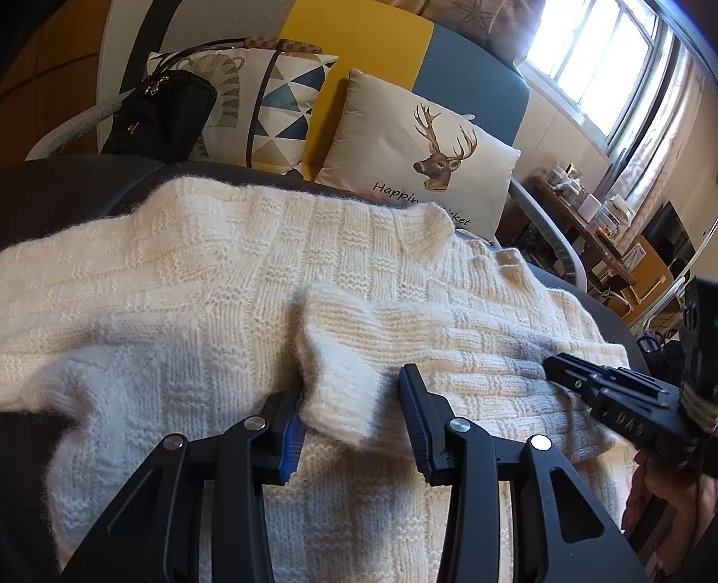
Looking through the camera, pixel column 534, row 173 is about 39.2 inches away.
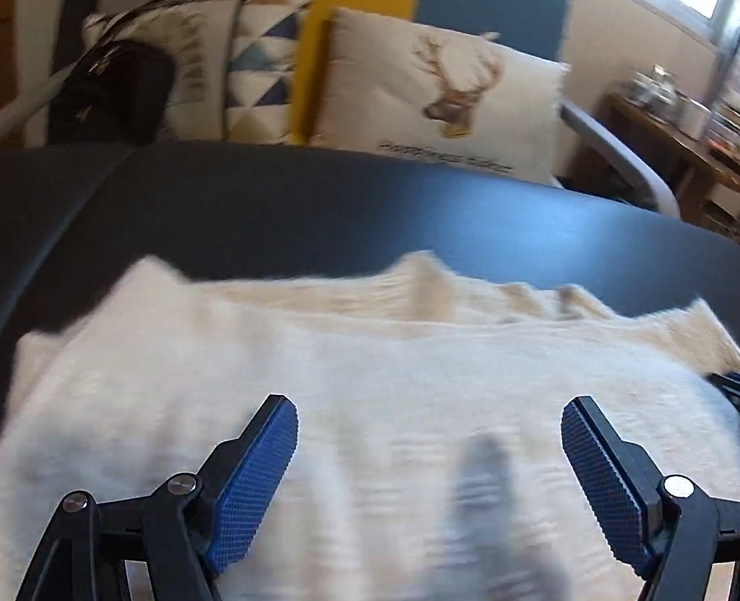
Looking through the camera, pixel column 346, row 452 is about 5.9 inches away.
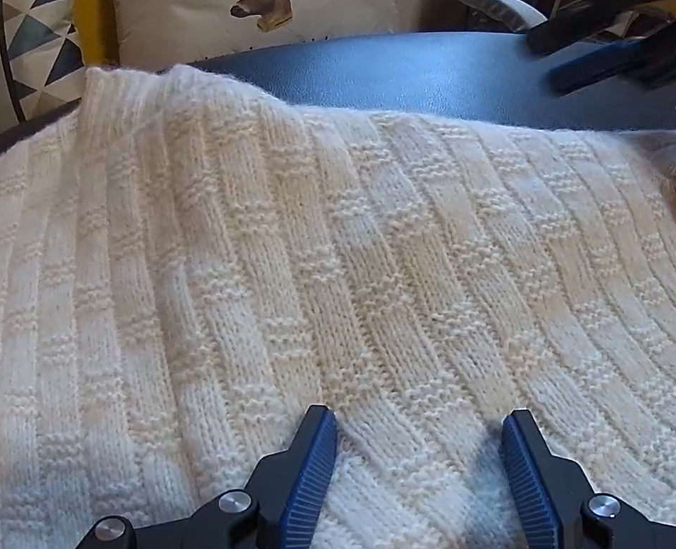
Looking through the camera, pixel column 162, row 538 is about 2.8 inches away.
